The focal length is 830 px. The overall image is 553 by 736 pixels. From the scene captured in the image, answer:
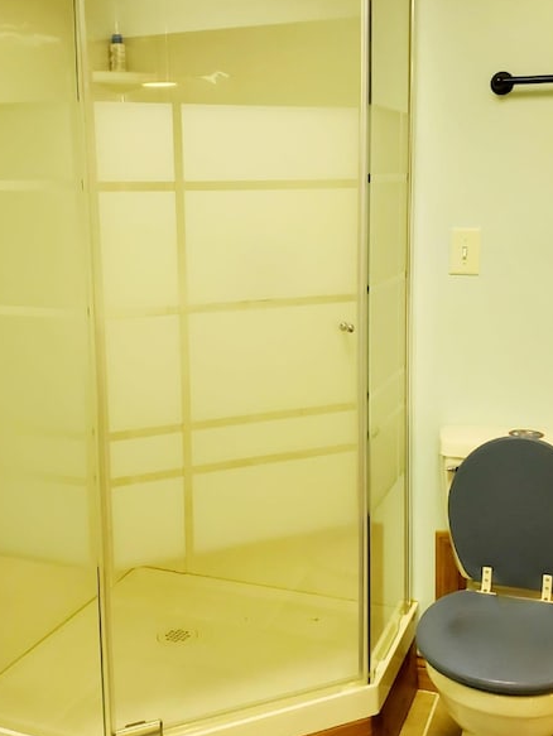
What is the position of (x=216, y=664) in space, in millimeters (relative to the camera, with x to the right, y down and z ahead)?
(-149, 732, 2088)

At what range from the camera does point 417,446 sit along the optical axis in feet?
7.72

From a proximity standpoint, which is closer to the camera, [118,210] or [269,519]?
[118,210]

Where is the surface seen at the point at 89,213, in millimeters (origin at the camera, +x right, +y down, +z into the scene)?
(-386, -317, 1689)

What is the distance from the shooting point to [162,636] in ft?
7.03

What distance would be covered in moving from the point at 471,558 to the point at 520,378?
493mm

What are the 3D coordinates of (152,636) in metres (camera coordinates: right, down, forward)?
(-0.31, 0.67, 2.11)

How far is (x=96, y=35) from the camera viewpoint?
5.77 feet

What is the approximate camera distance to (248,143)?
2114 mm

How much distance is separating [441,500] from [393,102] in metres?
1.09

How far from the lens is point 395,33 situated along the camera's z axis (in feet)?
6.65

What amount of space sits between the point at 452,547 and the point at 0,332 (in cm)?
125

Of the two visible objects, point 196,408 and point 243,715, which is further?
point 196,408

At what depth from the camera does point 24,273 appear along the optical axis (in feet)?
6.04

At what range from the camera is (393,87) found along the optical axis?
2036 mm

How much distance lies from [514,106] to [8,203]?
1276 millimetres

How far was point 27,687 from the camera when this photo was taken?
1.98 meters

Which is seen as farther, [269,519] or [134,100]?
[269,519]

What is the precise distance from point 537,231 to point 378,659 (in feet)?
3.79

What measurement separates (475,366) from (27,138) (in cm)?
128

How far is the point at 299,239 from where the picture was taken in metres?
2.13
